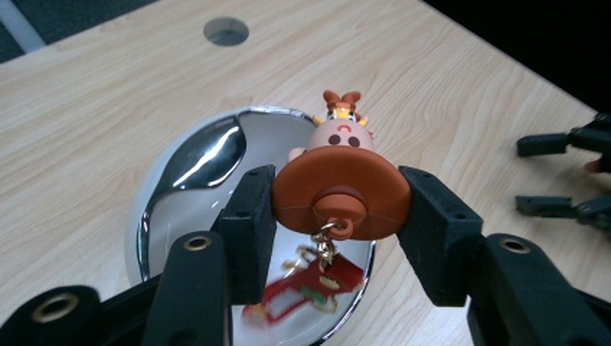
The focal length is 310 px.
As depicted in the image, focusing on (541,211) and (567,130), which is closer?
(541,211)

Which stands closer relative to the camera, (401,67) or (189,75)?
(189,75)

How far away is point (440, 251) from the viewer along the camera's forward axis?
0.075 meters

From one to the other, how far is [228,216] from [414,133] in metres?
0.276

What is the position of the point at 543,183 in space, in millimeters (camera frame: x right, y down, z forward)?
(238, 11, 306)

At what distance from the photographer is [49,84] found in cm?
28.1

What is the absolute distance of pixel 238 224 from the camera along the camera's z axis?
0.244ft

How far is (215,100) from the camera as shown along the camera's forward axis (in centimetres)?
29.9

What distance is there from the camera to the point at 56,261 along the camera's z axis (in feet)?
0.707

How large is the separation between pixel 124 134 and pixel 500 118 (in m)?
0.380

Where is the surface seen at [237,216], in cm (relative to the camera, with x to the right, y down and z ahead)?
(-1.6, 1.1, 7.5)

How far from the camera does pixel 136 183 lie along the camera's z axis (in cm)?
24.9

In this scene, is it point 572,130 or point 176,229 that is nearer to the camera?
point 176,229

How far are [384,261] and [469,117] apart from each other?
0.640 feet

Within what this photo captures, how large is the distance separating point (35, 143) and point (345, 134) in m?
0.276

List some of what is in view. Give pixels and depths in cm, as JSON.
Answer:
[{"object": "small toy", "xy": [339, 185], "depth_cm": 9.1}, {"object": "shiny metal bowl", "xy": [179, 173], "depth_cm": 13.2}]

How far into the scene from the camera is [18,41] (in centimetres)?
105.4

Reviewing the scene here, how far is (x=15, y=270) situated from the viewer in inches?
8.25
